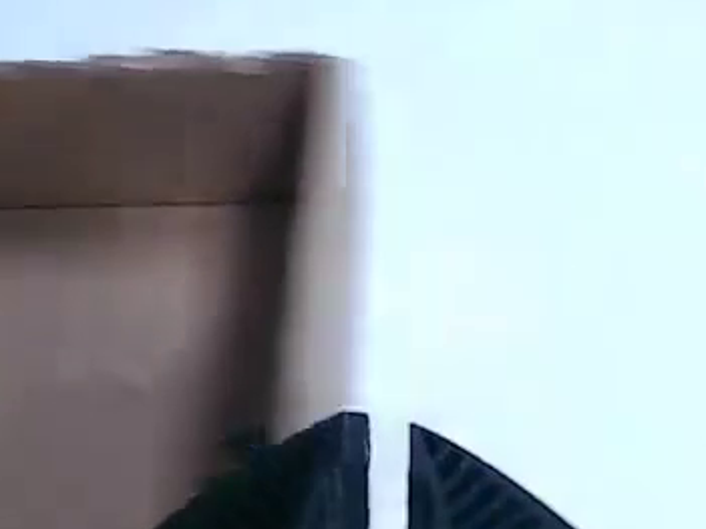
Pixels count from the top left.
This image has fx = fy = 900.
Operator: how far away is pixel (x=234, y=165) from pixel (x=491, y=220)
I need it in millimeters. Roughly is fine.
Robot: 58
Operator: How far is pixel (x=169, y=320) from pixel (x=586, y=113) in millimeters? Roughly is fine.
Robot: 107
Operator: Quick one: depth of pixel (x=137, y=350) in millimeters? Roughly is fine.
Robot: 201
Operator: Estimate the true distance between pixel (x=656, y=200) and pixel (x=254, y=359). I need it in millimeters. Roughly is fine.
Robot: 96
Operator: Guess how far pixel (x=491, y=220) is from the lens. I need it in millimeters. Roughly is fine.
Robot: 205
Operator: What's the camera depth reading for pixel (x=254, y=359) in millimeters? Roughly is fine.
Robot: 196
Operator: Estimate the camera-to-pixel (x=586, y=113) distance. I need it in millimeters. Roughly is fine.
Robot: 213
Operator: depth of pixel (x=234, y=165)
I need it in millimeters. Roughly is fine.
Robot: 200
